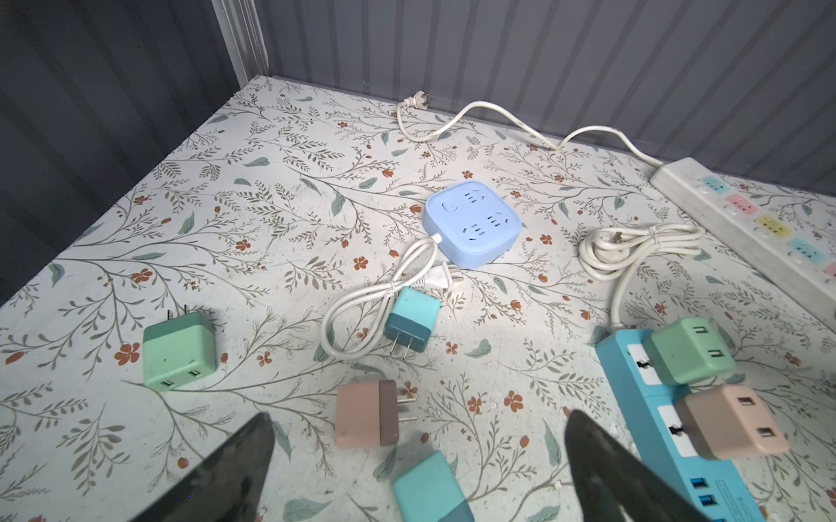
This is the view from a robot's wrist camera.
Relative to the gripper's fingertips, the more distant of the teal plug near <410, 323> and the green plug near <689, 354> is the green plug.
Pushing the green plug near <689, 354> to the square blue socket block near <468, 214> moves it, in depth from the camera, farther
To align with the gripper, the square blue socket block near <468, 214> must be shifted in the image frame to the left.
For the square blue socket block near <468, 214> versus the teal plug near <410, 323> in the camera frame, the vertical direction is up.
